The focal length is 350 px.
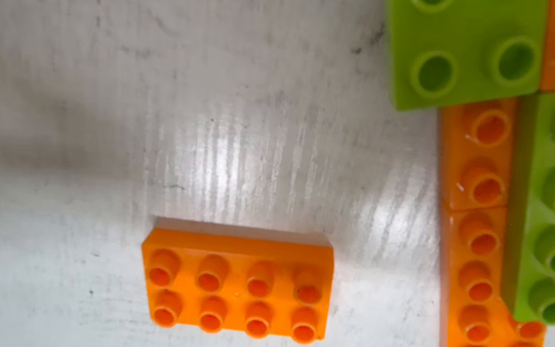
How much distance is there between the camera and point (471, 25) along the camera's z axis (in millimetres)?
79

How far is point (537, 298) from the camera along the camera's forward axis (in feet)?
0.32

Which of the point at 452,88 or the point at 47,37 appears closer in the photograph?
the point at 452,88

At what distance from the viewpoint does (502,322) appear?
11.4cm

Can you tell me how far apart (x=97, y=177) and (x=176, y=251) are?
36mm

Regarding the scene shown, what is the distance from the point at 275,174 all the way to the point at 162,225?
0.04m

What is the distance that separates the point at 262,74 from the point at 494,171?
70mm

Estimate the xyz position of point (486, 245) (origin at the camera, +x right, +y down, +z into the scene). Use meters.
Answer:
(0.063, 0.020, 0.103)

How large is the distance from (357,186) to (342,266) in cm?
3.0

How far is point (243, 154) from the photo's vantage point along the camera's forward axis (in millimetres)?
114

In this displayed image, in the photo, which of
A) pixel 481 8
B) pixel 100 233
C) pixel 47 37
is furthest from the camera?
pixel 100 233

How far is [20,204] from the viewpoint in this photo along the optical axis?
126mm

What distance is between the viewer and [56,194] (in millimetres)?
124

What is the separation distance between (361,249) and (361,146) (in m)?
0.04

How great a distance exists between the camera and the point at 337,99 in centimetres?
10.7

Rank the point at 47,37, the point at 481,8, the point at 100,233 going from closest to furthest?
the point at 481,8 → the point at 47,37 → the point at 100,233

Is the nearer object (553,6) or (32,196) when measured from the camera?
(553,6)

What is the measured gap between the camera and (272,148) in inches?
4.46

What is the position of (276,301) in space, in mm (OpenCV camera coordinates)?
(0, 42, 119)

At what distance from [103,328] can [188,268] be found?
0.188 ft

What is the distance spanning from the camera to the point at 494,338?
117mm

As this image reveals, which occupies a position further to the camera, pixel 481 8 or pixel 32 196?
pixel 32 196

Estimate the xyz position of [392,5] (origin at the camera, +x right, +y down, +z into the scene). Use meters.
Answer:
(0.025, -0.034, 0.078)
